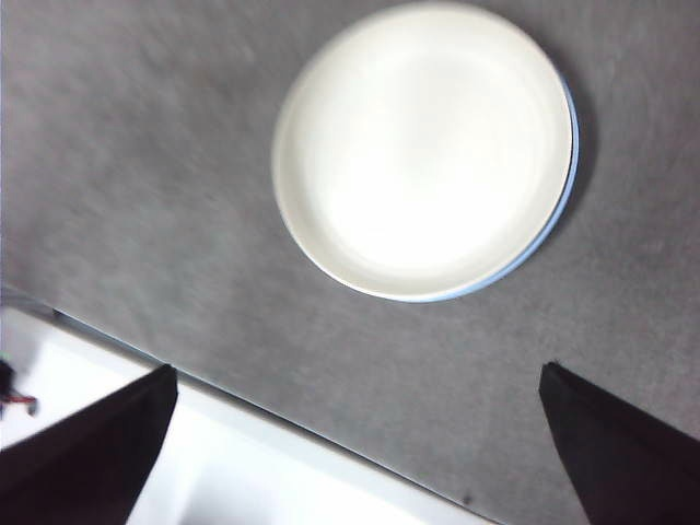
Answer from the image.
Q: After a vertical flip of this frame, where would the blue plate at (x=575, y=140) appear: right or left?
A: Right.
Q: If you ran np.fliplr on the photo, which side would the blue plate at (x=575, y=140) appear on, right or left?
A: Left.
